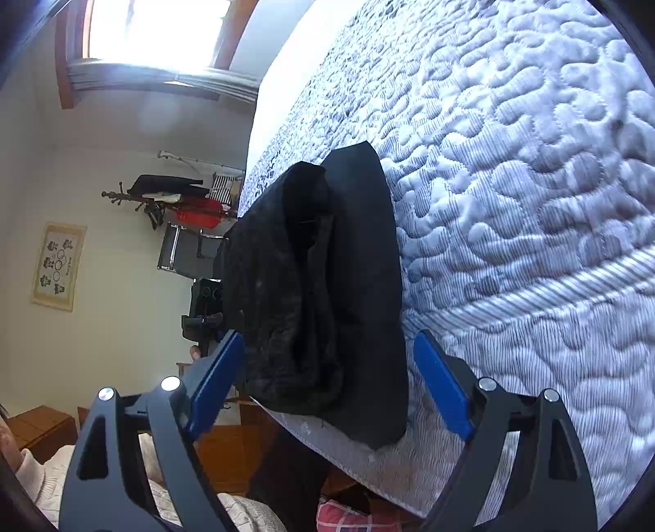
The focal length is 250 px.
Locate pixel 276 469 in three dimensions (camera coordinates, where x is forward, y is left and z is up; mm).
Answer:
(363, 102, -391)

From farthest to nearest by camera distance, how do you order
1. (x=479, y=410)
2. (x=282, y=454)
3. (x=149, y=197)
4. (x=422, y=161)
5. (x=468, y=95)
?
(x=149, y=197) > (x=282, y=454) > (x=422, y=161) > (x=468, y=95) > (x=479, y=410)

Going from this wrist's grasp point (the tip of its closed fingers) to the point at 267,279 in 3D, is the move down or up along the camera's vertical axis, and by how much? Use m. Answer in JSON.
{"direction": "up", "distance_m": 0.029}

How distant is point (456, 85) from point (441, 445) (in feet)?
0.82

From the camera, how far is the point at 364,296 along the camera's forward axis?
0.492 feet

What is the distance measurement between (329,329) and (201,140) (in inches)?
112.91

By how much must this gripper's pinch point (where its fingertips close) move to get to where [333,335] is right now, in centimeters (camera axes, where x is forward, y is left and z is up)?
(2.0, -0.1, -0.5)

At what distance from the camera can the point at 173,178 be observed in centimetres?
180.1

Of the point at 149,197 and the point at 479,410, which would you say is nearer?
the point at 479,410

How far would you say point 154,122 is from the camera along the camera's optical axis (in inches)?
70.52

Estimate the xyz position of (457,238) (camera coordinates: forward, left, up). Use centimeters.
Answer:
(13.7, -7.8, 1.8)

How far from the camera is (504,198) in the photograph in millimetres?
107

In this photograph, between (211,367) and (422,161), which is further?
(422,161)

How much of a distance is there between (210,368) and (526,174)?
0.17 m

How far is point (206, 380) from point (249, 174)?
3.392ft

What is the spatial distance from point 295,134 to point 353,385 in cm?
53.5

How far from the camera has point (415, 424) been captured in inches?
5.74

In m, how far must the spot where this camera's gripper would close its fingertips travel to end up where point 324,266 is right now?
0.05

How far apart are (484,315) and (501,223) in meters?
0.05

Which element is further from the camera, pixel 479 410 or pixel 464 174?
pixel 464 174

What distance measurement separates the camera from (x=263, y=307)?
0.18 metres

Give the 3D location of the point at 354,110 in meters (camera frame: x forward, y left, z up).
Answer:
(0.261, -0.031, 0.192)

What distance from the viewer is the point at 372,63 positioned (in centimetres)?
24.5

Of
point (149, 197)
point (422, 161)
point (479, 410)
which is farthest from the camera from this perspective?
point (149, 197)

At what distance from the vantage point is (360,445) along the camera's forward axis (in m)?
0.19

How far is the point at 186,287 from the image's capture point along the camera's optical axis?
2.17m

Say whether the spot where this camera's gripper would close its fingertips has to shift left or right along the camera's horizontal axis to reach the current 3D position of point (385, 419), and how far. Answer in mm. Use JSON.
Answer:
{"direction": "right", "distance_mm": 36}
